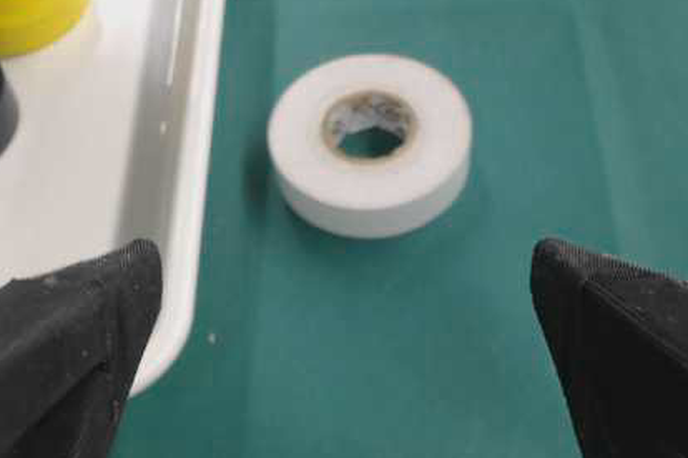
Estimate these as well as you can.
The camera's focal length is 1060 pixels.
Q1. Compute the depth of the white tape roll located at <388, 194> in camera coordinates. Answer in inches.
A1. 14.8 in

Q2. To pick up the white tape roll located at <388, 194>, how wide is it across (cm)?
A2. 7.3 cm

